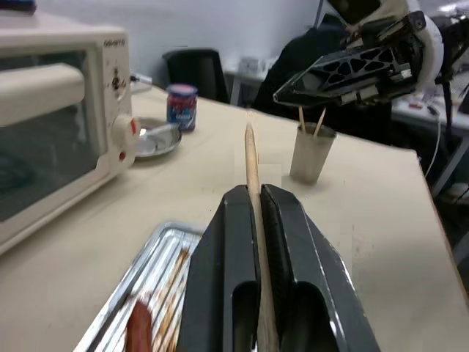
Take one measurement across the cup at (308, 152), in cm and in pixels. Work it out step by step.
Actual span ≈ 5.3 cm
Edges: (295, 146), (325, 159)
Apparent span = √((325 - 295)² + (159 - 146)²) = 33 px
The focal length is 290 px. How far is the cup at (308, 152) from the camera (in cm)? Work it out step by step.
Depth = focal length · actual span / apparent span = 290 · 5.3 / 33 = 46.6 cm
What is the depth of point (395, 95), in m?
0.199
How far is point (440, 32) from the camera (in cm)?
19.9
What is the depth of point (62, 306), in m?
0.233
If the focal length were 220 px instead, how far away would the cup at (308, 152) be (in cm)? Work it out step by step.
Depth = focal length · actual span / apparent span = 220 · 5.3 / 33 = 35.3 cm
